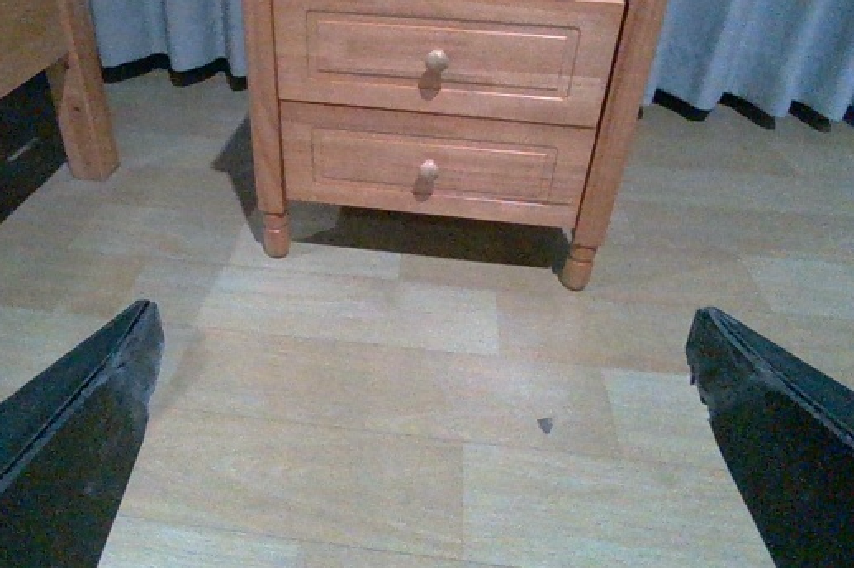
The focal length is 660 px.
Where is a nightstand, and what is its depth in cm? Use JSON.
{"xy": [453, 20], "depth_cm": 68.8}
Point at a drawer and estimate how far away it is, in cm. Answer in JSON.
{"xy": [516, 56], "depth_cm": 69.7}
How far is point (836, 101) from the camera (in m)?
1.185
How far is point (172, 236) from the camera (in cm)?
96.8
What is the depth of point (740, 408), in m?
0.088
